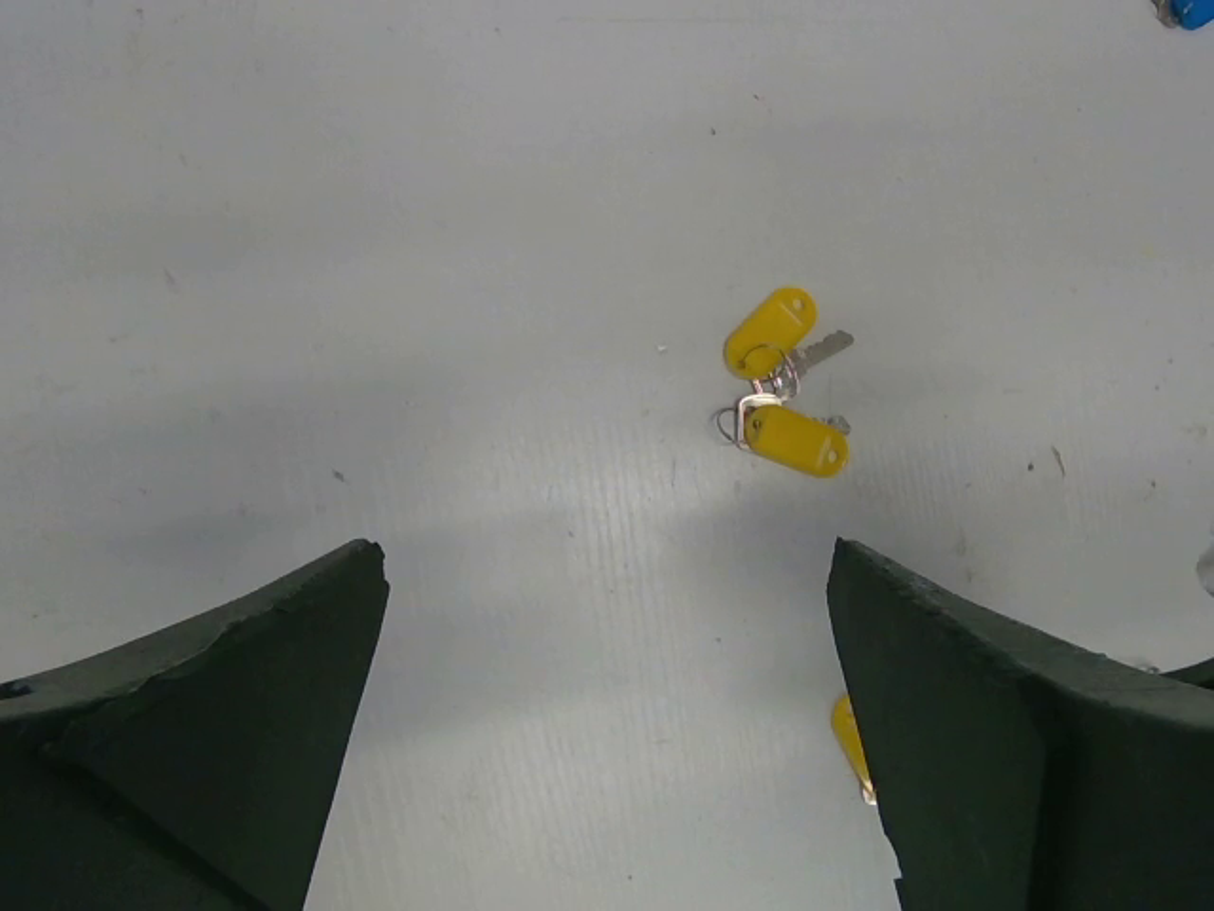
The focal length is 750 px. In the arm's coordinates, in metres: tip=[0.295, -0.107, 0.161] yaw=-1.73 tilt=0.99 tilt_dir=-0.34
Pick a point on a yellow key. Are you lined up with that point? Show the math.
Yellow key: at (782, 321)
Where the gripper would land, going straight down: (518, 542)
Offset right in the image ≈ 0.110 m
Offset up in the image ≈ 0.093 m
Image right, in the arm's axes = (cos(yaw), sin(yaw)) = (cos(-1.73), sin(-1.73)) = (-0.159, -0.987)
Image up, in the arm's axes = (-sin(yaw), cos(yaw)) = (0.987, -0.159)
Move = offset right * image right + offset up * image up = 0.110 * (-0.159, -0.987) + 0.093 * (0.987, -0.159) = (0.074, -0.123) m
Target = tip + move = (0.295, -0.107) + (0.074, -0.123) = (0.369, -0.230) m
Distance to move = sqrt(0.074^2 + (-0.123)^2) = 0.144 m
Lined up (within 0.02 m)? 0.144 >= 0.02, so no
